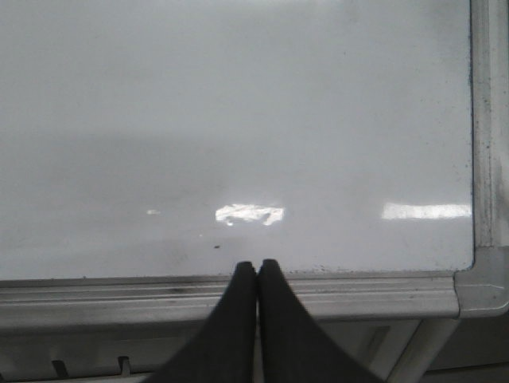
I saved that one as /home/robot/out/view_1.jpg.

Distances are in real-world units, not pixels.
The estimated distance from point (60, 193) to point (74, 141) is two centimetres.
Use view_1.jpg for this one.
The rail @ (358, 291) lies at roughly seventeen centimetres from the camera.
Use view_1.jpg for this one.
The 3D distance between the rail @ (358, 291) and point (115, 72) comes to fourteen centimetres.
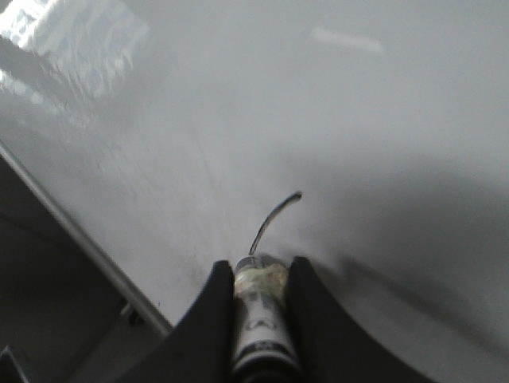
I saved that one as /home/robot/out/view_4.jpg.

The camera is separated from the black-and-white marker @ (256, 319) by eight centimetres.
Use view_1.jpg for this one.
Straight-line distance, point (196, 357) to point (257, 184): eleven centimetres.
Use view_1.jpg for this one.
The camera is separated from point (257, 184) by seventeen centimetres.
